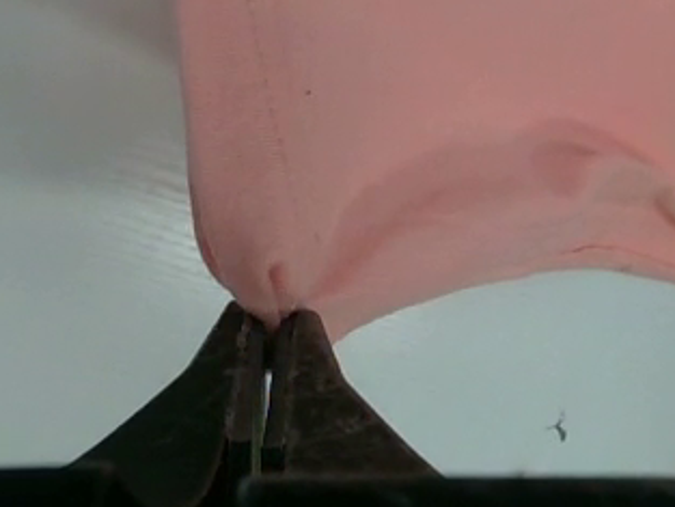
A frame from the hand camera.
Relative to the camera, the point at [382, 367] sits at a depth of 33.0 cm.
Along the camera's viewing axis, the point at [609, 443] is 39.4 cm out.
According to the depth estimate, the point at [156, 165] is 26.8 cm from the camera.
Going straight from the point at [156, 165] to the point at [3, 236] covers 5.2 cm.
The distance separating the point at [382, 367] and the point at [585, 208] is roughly 9.9 cm.
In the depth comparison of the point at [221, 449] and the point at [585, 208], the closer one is the point at [221, 449].
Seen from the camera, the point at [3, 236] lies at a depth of 25.8 cm.
